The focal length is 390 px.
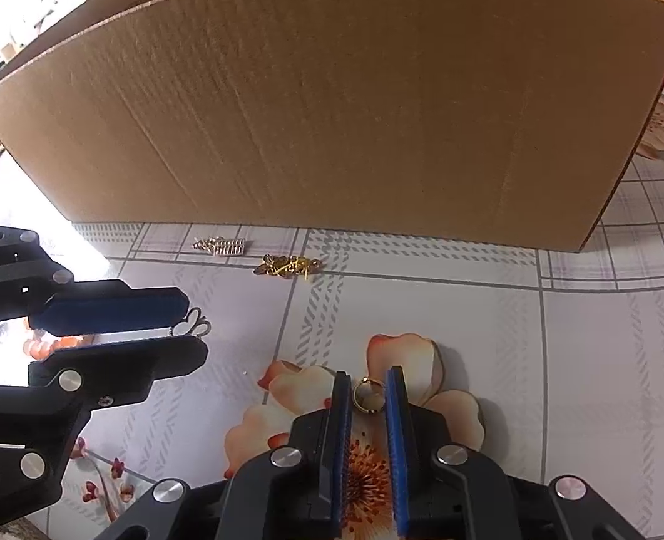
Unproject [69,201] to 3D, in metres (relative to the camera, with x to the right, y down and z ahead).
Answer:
(-0.159, -0.043, 0.191)

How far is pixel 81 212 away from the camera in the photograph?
201mm

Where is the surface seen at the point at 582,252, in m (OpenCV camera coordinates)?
(0.106, -0.009, 0.140)

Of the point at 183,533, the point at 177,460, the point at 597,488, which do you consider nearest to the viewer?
the point at 183,533

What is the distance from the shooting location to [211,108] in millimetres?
117

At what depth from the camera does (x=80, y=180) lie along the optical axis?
0.560ft

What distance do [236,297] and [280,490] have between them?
101mm

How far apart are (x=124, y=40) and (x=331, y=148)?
0.264ft

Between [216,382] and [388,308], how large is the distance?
73mm

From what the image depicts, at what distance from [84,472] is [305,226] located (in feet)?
0.50

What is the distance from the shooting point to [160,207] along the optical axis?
0.18 meters

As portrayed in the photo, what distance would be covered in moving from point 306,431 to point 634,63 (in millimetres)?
130

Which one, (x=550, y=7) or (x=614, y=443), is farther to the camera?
(x=614, y=443)

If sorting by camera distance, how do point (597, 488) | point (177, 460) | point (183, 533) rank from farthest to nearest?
point (177, 460)
point (597, 488)
point (183, 533)

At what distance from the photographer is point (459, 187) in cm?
12.7

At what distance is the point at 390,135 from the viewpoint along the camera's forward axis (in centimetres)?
11.4

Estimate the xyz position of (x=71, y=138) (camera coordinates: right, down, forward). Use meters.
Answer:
(-0.121, -0.061, 0.140)

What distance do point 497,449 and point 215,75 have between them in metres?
0.15

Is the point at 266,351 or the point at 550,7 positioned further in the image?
the point at 266,351

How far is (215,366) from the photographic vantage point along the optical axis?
0.14 m

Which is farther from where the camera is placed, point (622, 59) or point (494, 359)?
point (494, 359)

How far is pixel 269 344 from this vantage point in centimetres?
14.6

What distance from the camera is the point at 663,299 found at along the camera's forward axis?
113 mm
